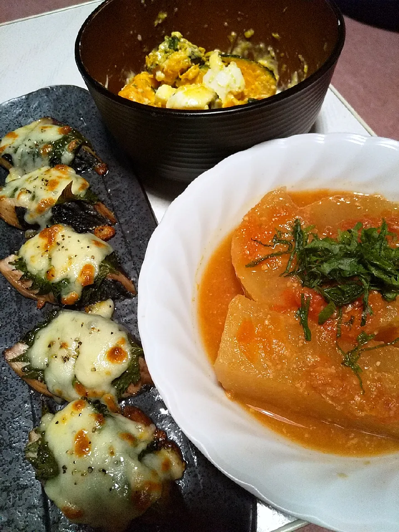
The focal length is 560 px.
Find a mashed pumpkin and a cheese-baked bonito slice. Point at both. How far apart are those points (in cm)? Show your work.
Mashed pumpkin: at (197, 78), depth: about 29.7 cm
Cheese-baked bonito slice: at (80, 358), depth: about 25.0 cm
Offset across the image: about 15.1 cm
Depth offset = 29.7 - 25.0 = 4.7 cm
Distance = sqrt(offset across the image^2 + depth offset^2) = sqrt(15.1^2 + 4.7^2) = 15.8 cm
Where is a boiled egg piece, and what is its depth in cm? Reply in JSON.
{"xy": [191, 97], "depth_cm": 26.4}
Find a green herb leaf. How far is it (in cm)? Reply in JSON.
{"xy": [42, 459], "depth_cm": 23.1}
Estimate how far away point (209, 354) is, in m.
0.232
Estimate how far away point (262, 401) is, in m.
0.220
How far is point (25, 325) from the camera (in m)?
0.273
